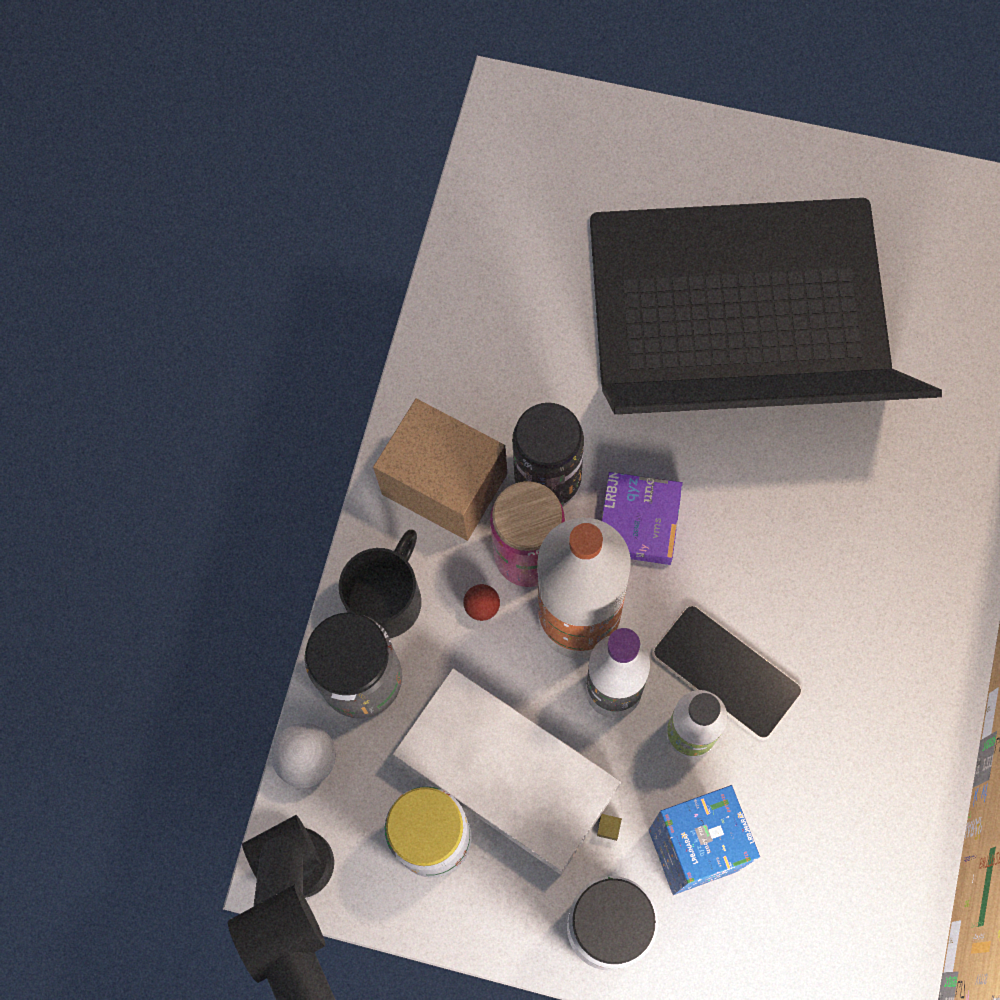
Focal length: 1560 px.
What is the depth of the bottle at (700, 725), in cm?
156.0
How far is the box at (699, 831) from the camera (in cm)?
141.0
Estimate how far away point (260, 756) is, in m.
2.455
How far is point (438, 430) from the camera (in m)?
1.657
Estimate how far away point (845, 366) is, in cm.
175.8
